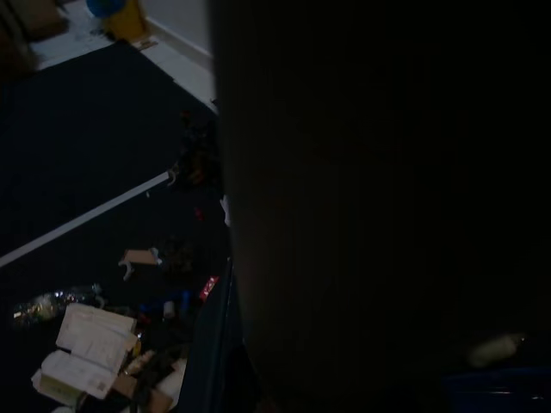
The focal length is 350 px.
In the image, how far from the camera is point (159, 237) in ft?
2.61

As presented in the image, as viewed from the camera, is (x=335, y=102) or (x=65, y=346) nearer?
(x=335, y=102)

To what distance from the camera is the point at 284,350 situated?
6.5 cm

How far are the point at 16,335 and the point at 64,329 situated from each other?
114 millimetres

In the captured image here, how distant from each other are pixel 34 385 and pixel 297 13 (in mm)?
807

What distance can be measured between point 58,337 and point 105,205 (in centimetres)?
33.1

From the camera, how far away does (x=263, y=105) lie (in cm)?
5.3

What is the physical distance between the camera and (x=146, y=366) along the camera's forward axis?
60.7 centimetres

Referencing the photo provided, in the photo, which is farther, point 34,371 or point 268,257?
point 34,371

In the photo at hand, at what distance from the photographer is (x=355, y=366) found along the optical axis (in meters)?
0.07

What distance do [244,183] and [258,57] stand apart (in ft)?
0.07

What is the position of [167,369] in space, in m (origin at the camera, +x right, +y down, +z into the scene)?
(-0.198, 0.294, 0.612)

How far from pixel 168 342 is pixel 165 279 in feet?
0.45

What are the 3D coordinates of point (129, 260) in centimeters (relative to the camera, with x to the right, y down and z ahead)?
(-32.9, 12.3, 76.3)

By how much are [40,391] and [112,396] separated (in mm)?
135

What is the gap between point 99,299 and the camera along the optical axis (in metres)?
0.70

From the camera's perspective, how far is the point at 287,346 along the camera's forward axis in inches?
2.52

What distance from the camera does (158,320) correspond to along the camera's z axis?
0.67 metres

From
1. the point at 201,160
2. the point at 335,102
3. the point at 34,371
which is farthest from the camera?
the point at 201,160

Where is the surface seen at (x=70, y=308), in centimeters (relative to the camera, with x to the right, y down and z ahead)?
(-40.9, 20.4, 67.4)

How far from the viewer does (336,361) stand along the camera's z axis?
0.06 meters

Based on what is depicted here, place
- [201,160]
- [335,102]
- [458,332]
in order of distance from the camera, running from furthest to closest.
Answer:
[201,160] > [458,332] > [335,102]

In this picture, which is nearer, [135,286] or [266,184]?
[266,184]
